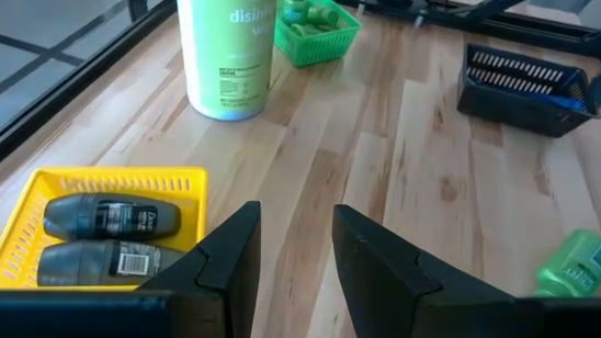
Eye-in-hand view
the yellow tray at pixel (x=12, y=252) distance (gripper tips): 0.265 m
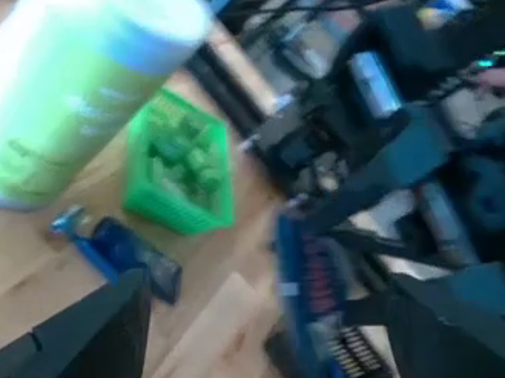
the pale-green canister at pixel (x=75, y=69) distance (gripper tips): 0.242 m
